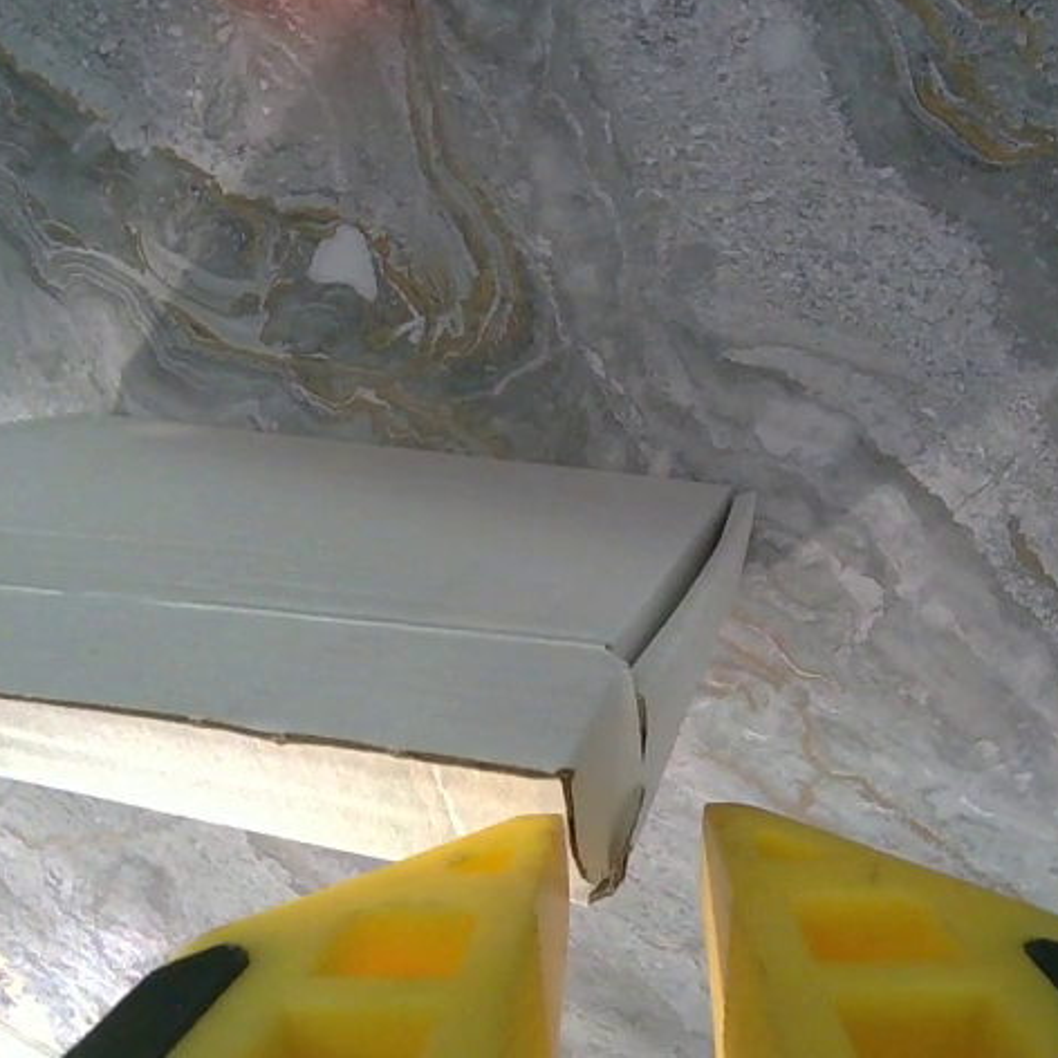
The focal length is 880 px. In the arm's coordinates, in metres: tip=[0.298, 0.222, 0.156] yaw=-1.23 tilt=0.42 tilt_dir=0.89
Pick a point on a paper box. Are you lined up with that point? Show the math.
Paper box: at (227, 660)
Going straight down, the gripper lands at: (756, 610)
Error right in the image: about -0.053 m
Error up in the image: about 0.019 m, after correcting for the viewing angle (in raw pixels, the point is below the landing spot)
Image right, in the arm's axes = (cos(yaw), sin(yaw)) = (cos(-1.23), sin(-1.23)) = (0.334, -0.942)
Image up, in the arm's axes = (-sin(yaw), cos(yaw)) = (0.942, 0.334)
Move = error right * image right + error up * image up = -0.053 * (0.334, -0.942) + 0.019 * (0.942, 0.334) = (0.000, 0.056) m
Target = tip + move = (0.298, 0.222) + (0.000, 0.056) = (0.298, 0.278) m
Distance to move = sqrt(0.000^2 + 0.056^2) = 0.056 m
Lined up (within 0.02 m)? 0.056 >= 0.02, so no
